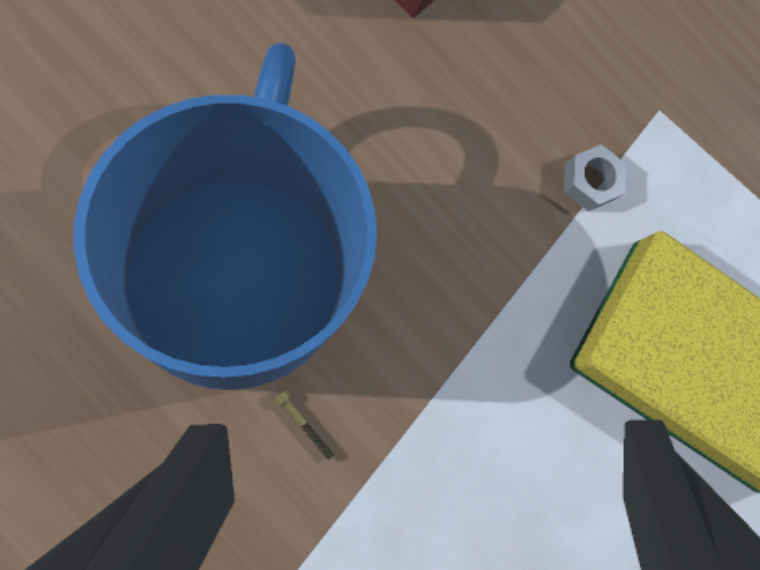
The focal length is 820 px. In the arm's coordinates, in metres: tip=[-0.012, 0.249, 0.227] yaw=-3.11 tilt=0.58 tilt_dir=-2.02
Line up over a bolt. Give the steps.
Bolt: pixel (302, 423)
Going straight down, the gripper lands at: (304, 436)
Error right in the image ≈ -0.001 m
Error up in the image ≈ 0.005 m
Image right, in the arm's axes = (cos(yaw), sin(yaw)) = (cos(-3.11), sin(-3.11)) = (-1.000, -0.032)
Image up, in the arm's axes = (-sin(yaw), cos(yaw)) = (0.032, -1.000)
Move = error right × image right + error up × image up = -0.001 × (-1.000, -0.032) + 0.005 × (0.032, -1.000) = (0.001, -0.005) m
Goal = tip + move = (-0.012, 0.249) + (0.001, -0.005) = (-0.011, 0.244) m
Length of the move = √(0.001² + (-0.005)²) = 0.005 m
Lined up before moving (within 0.02 m)? 0.005 < 0.02, so yes
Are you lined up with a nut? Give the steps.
Nut: pixel (608, 171)
Going straight down, the gripper lands at: (304, 436)
Error right in the image ≈ 0.136 m
Error up in the image ≈ 0.121 m
Image right, in the arm's axes = (cos(yaw), sin(yaw)) = (cos(-3.11), sin(-3.11)) = (-1.000, -0.032)
Image up, in the arm's axes = (-sin(yaw), cos(yaw)) = (0.032, -1.000)
Move = error right × image right + error up × image up = 0.136 × (-1.000, -0.032) + 0.121 × (0.032, -1.000) = (-0.132, -0.125) m
Goal = tip + move = (-0.012, 0.249) + (-0.132, -0.125) = (-0.144, 0.124) m
Length of the move = √((-0.132)² + (-0.125)²) = 0.182 m
Lined up (within 0.02 m)? 0.182 ≥ 0.02, so no
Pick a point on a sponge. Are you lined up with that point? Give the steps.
Sponge: pixel (712, 364)
Going straight down, the gripper lands at: (304, 436)
Error right in the image ≈ 0.172 m
Error up in the image ≈ 0.029 m
Image right, in the arm's axes = (cos(yaw), sin(yaw)) = (cos(-3.11), sin(-3.11)) = (-1.000, -0.032)
Image up, in the arm's axes = (-sin(yaw), cos(yaw)) = (0.032, -1.000)
Move = error right × image right + error up × image up = 0.172 × (-1.000, -0.032) + 0.029 × (0.032, -1.000) = (-0.171, -0.035) m
Goal = tip + move = (-0.012, 0.249) + (-0.171, -0.035) = (-0.183, 0.214) m
Length of the move = √((-0.171)² + (-0.035)²) = 0.175 m
Lined up (within 0.02 m)? 0.175 ≥ 0.02, so no
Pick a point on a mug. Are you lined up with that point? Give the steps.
Mug: pixel (226, 234)
Going straight down, the gripper lands at: (304, 436)
Error right in the image ≈ -0.035 m
Error up in the image ≈ 0.081 m
Image right, in the arm's axes = (cos(yaw), sin(yaw)) = (cos(-3.11), sin(-3.11)) = (-1.000, -0.032)
Image up, in the arm's axes = (-sin(yaw), cos(yaw)) = (0.032, -1.000)
Move = error right × image right + error up × image up = -0.035 × (-1.000, -0.032) + 0.081 × (0.032, -1.000) = (0.038, -0.080) m
Goal = tip + move = (-0.012, 0.249) + (0.038, -0.080) = (0.026, 0.169) m
Length of the move = √(0.038² + (-0.080)²) = 0.089 m
Lined up (within 0.02 m)? 0.089 ≥ 0.02, so no
